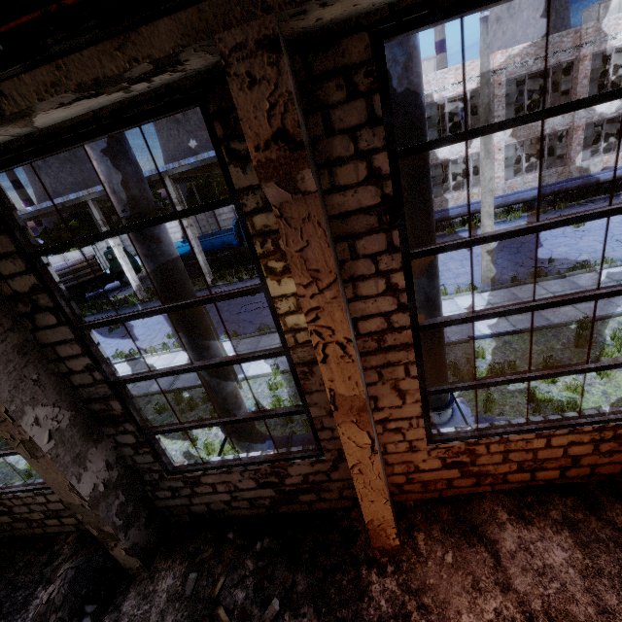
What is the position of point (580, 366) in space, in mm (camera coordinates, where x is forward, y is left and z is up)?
(4066, -3526, -731)

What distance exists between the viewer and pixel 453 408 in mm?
6027

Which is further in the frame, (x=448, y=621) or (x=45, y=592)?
(x=45, y=592)

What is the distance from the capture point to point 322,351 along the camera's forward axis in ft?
10.5

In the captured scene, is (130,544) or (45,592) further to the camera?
(45,592)

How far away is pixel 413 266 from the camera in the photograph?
460cm

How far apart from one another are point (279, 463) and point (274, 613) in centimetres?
195

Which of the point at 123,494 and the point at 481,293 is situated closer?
the point at 123,494

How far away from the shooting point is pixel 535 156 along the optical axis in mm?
28641

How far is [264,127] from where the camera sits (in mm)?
2174

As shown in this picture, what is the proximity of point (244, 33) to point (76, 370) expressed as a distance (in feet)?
15.8

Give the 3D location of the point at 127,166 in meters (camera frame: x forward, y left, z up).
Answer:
(4.37, 2.57, 2.03)

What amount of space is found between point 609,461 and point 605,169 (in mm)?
23254

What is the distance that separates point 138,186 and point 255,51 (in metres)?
3.30

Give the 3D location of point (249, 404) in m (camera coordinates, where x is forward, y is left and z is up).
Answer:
(9.62, 1.91, -2.90)

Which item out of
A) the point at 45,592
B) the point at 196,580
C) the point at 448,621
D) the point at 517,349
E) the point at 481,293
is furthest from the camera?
the point at 481,293

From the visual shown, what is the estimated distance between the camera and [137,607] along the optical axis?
506cm

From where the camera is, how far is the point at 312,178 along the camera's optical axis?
2.37 meters

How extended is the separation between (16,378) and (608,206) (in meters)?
7.29

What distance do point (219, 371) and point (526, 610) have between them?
544 centimetres

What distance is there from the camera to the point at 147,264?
4.86m

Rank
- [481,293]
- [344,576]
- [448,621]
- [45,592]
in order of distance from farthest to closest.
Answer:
[481,293]
[45,592]
[344,576]
[448,621]

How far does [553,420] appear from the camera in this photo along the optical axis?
179 inches
